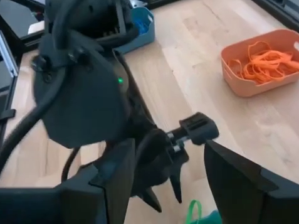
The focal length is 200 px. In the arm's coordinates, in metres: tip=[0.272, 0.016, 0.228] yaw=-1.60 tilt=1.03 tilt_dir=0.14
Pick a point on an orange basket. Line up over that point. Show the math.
Orange basket: pixel (246, 83)
Going straight down, the gripper lands at: (203, 221)
Error right in the picture ≈ 0.104 m
Error up in the picture ≈ 0.203 m
Picture right, in the arm's axes = (cos(yaw), sin(yaw)) = (cos(-1.60), sin(-1.60)) = (-0.029, -1.000)
Picture up, in the arm's axes = (-sin(yaw), cos(yaw)) = (1.000, -0.029)
Move = error right × picture right + error up × picture up = 0.104 × (-0.029, -1.000) + 0.203 × (1.000, -0.029) = (0.200, -0.110) m
Goal = tip + move = (0.272, 0.016) + (0.200, -0.110) = (0.472, -0.094) m
Length of the move = √(0.200² + (-0.110)²) = 0.228 m
Already lined up (within 0.02 m)? 0.228 ≥ 0.02, so no
